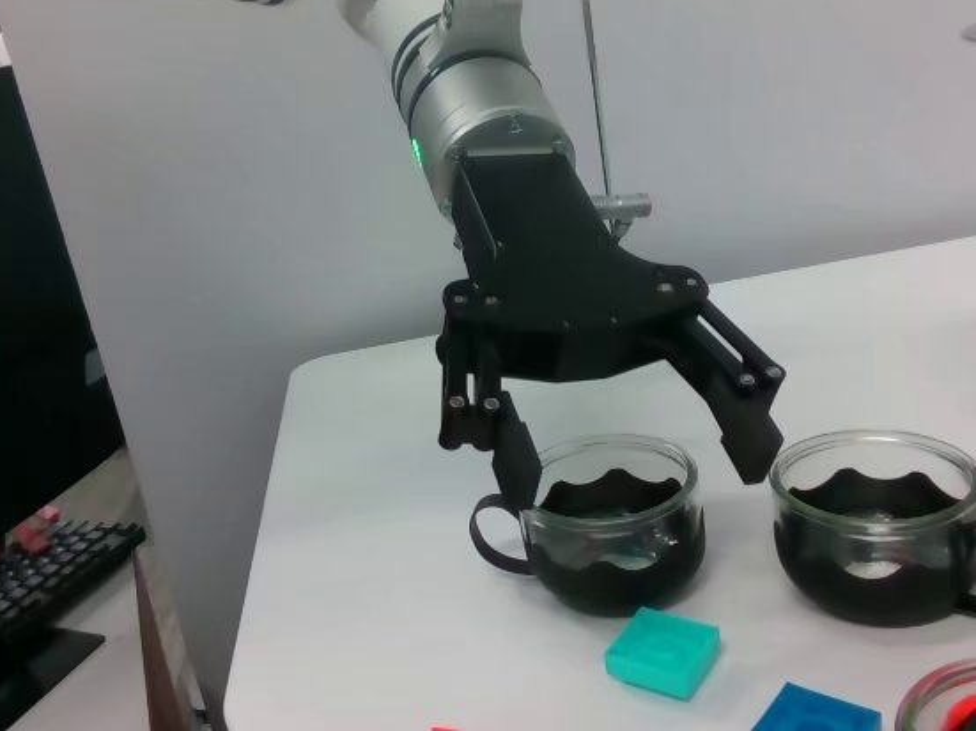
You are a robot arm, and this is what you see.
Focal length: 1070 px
Prompt: If a horizontal line sweeps up the photo from its bottom edge, which would it touch first, the cup or the blue block at x=663, y=652?
(A) the cup (B) the blue block
Response: B

Prompt: A bar sliding in from the right side of the image would reach which one last, the cup or the blue block at x=663, y=652?
(A) the cup (B) the blue block
Response: B

Prompt: If the robot shifts sideways to the camera's left, does it go toward or away from the cup?
(A) away from (B) toward
Response: A

